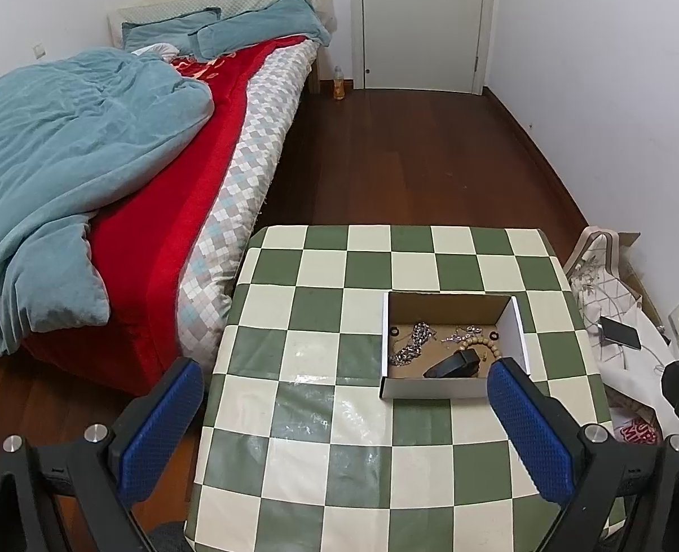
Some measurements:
- Let me check the distance from the bed seen at (127, 192) to the rumpled teal duvet seen at (59, 180). (Unit: centimeters) No need to be exact.
- About 16 cm.
- Determine the distance from the point at (285, 447) to the point at (611, 69). (Unit: centimeters) No need to be exact.
- About 147 cm.
- how far between the point at (286, 214) and the point at (324, 448)
(Unit: centimeters) No need to be exact.
- About 107 cm.
- I'd like the distance from the camera to the point at (611, 69). (Unit: centimeters) No need to be exact.
- About 79 cm.
- Farther one, the rumpled teal duvet seen at (59, 180) or the bed seen at (127, 192)?
- The bed.
- I want to know how far the point at (195, 521) is from the camera. (Unit: centimeters) No need to be exact.
- About 32 cm.
- Depth check: which is nearer the camera, the point at (286, 214) or the point at (324, 448)?
- The point at (324, 448).
